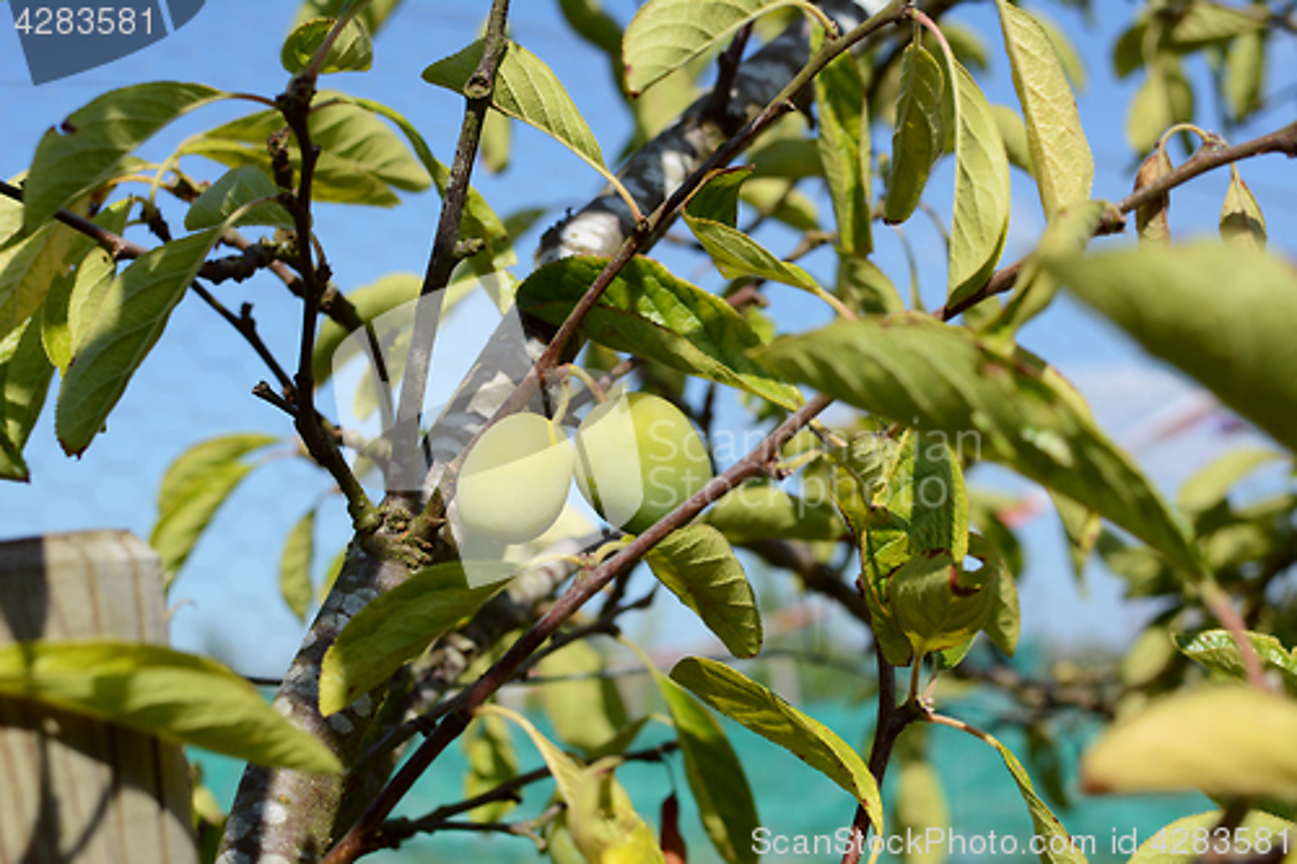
Prompt: Tell me the actual length of the green leaf at (x=984, y=411). Measure in centimetres.
Response: 7.4 cm

Prompt: How wide does the green leaf at (x=984, y=411) measure? Measure in centimetres.
Response: 4.2 cm

Prompt: I need the width of the unripe plum fruit at (x=639, y=460). Measure in centimetres.
Response: 3.2 cm

Prompt: Depth-wise, the unripe plum fruit at (x=639, y=460) or the green leaf at (x=984, y=411): which comes first?
Response: The green leaf

